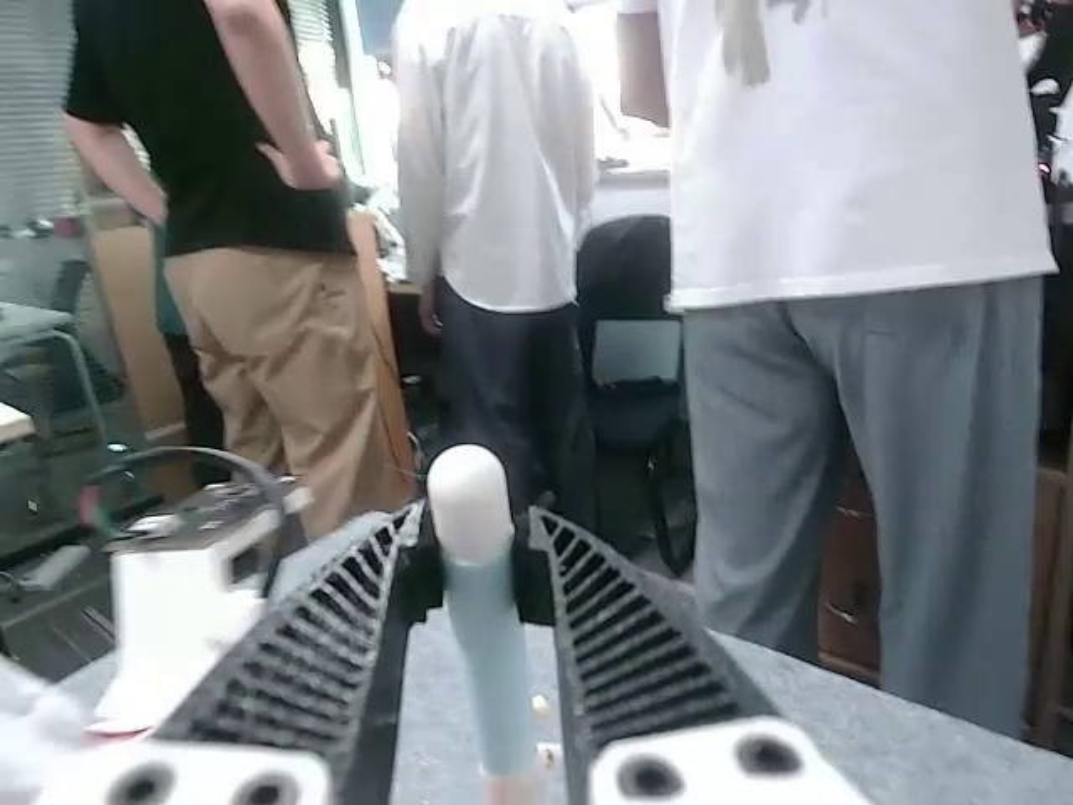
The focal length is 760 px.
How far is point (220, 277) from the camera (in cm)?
107.7
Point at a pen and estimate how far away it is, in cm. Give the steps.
Position in the image: (487, 669)
Edge pixels: (454, 631), (520, 621)
Apparent size = sqrt((520 - 454)^2 + (631 - 621)^2) = 67 px
True size ≈ 1.2 cm
Depth = focal length * true size / apparent size = 760 * 1.2 / 67 = 13.6 cm
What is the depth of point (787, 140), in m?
0.592
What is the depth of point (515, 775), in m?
0.157
